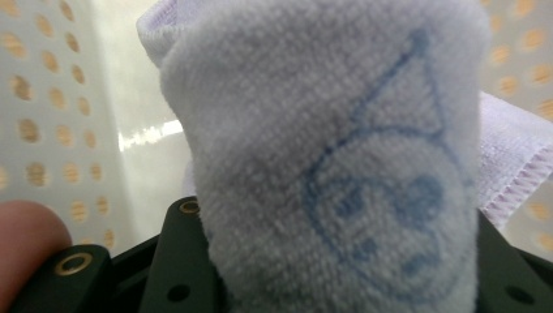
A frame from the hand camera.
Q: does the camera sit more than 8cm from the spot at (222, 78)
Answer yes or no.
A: No.
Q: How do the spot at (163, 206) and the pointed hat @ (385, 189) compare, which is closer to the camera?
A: The pointed hat @ (385, 189).
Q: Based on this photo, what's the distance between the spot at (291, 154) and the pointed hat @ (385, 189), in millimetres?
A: 18mm.
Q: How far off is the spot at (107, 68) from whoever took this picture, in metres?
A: 0.150m.
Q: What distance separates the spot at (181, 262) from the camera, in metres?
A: 0.065m.
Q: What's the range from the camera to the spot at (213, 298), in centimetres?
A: 5.6cm.
